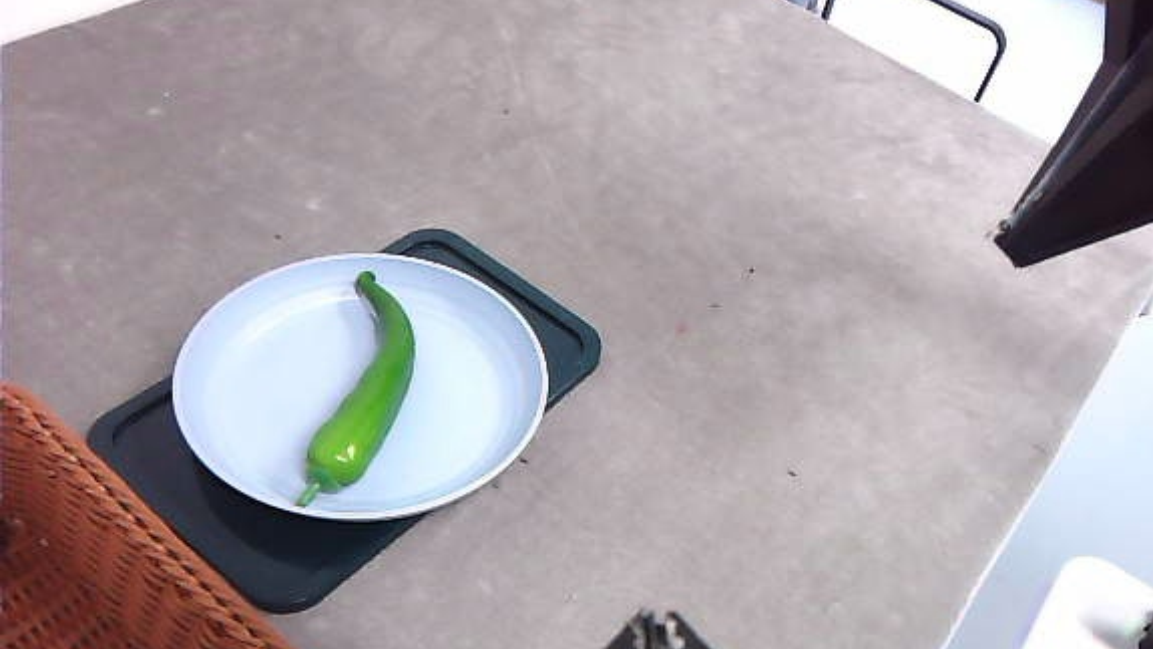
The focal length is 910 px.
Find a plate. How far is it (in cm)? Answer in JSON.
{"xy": [274, 356], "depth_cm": 54.4}
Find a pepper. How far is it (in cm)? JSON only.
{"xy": [346, 443], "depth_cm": 48.8}
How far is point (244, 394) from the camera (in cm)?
52.3
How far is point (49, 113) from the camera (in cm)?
64.3
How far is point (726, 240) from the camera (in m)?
0.70
